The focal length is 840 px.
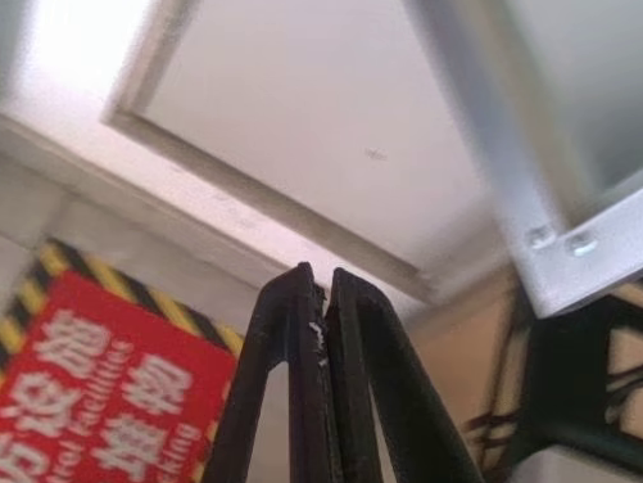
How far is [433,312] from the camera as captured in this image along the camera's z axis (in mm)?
1416

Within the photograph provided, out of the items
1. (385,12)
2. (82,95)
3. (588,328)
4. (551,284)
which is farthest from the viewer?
(82,95)

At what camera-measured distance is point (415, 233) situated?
130.5 centimetres

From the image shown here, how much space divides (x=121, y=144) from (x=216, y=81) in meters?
0.25

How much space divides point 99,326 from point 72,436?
0.647 ft

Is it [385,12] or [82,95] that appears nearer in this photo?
[385,12]

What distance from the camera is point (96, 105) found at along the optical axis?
1235 mm

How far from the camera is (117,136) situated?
1304mm

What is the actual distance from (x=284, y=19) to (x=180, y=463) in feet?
2.45

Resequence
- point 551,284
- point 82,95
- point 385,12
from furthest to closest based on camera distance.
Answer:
point 82,95 > point 385,12 > point 551,284

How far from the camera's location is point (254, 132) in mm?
1225

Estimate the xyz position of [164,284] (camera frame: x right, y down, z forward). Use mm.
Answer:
(-282, 77, 1504)

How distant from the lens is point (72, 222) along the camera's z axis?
1466mm

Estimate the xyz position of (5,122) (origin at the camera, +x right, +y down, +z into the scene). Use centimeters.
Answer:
(-51.7, -19.5, 136.8)

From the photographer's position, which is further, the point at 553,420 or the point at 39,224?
the point at 39,224

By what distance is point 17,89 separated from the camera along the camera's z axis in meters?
1.26

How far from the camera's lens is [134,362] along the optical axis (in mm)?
1405

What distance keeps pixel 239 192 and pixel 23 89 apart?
0.36 meters

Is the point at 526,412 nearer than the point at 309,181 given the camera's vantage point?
Yes

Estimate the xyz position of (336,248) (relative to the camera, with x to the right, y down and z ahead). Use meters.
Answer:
(0.024, 0.013, 1.370)

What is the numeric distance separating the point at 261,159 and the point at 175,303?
0.36 m

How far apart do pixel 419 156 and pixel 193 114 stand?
1.085 ft

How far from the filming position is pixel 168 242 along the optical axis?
1544 millimetres
